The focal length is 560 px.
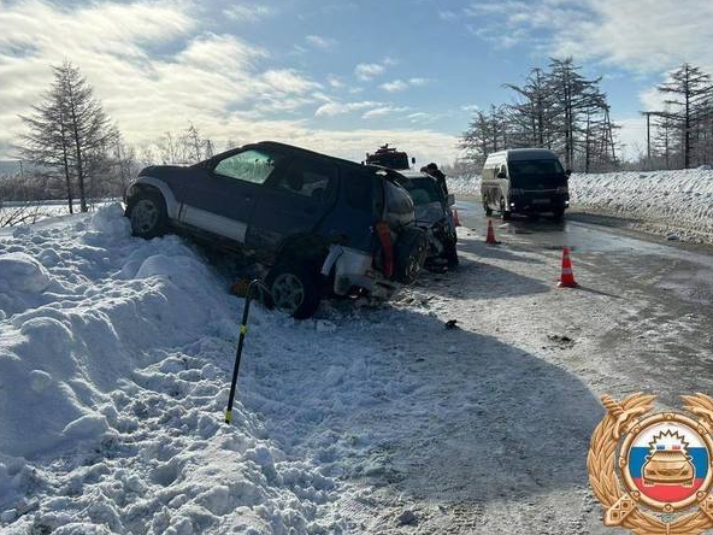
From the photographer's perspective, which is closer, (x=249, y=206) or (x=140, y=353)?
(x=140, y=353)

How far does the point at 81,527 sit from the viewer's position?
3.08m

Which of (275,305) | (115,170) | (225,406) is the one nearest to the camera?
(225,406)

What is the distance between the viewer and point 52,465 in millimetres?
3620

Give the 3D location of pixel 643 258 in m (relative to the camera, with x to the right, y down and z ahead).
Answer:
(6.36, -0.20, 12.39)

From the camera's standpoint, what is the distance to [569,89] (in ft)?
181

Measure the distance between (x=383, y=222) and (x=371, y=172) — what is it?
0.79 m

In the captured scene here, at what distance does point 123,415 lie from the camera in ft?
14.2

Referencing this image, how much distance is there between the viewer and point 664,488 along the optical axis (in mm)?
3262

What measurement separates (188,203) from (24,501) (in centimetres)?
550

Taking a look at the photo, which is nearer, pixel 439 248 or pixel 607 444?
pixel 607 444

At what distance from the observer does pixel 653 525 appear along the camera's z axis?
3.21 metres

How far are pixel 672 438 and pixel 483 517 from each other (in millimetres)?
1280

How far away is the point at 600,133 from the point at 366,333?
196 feet

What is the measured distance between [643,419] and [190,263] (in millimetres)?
5688

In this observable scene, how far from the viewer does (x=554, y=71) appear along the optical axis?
5595 cm

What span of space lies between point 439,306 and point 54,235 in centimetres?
579

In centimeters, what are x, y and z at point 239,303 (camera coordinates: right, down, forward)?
(-159, 48, 757)

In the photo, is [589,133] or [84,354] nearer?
[84,354]

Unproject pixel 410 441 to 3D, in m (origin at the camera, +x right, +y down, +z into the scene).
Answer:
(0.43, 1.41, 4.53)

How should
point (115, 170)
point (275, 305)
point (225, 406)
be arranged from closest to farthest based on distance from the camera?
point (225, 406) < point (275, 305) < point (115, 170)

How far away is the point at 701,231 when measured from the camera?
51.7 ft

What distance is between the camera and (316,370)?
605 cm
